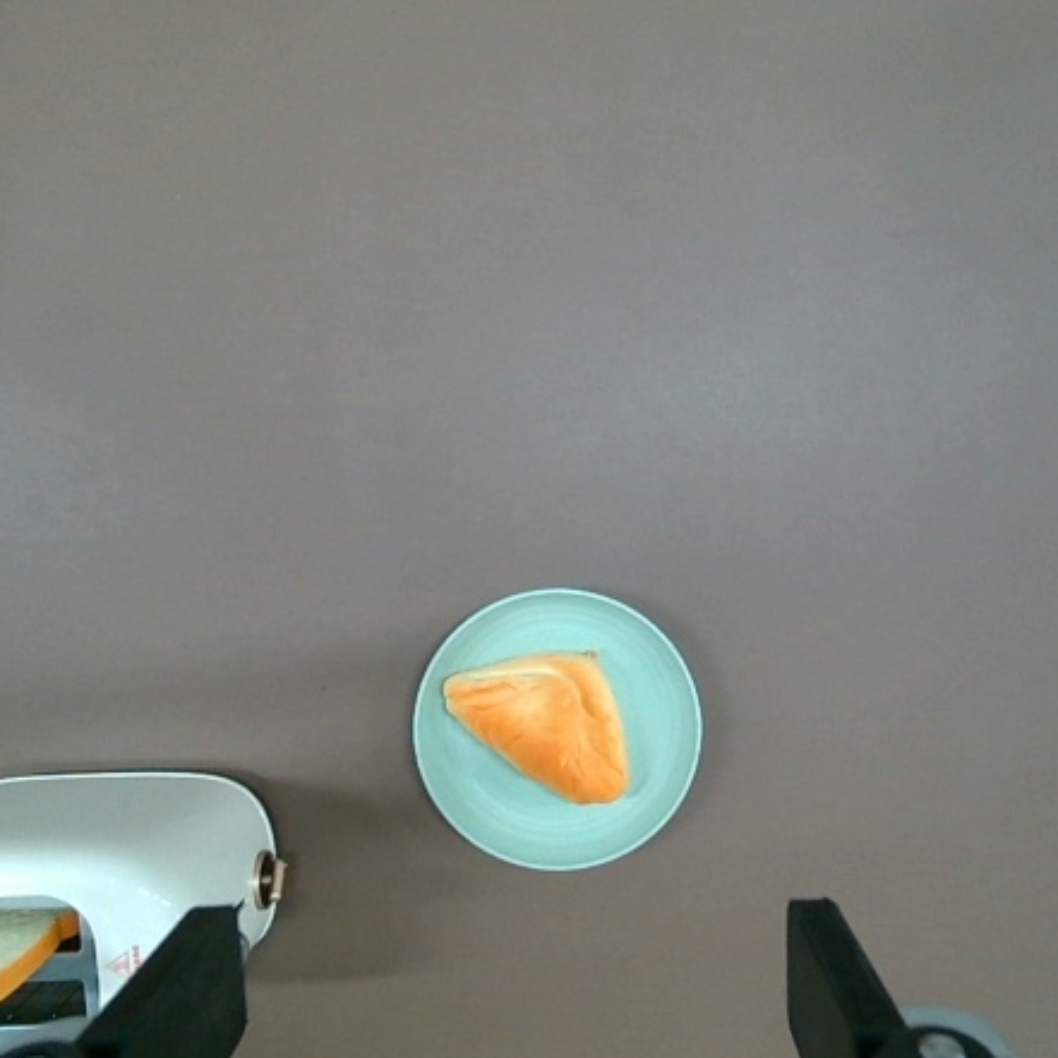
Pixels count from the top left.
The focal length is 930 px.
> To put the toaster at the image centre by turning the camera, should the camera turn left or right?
left
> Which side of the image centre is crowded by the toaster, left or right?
left
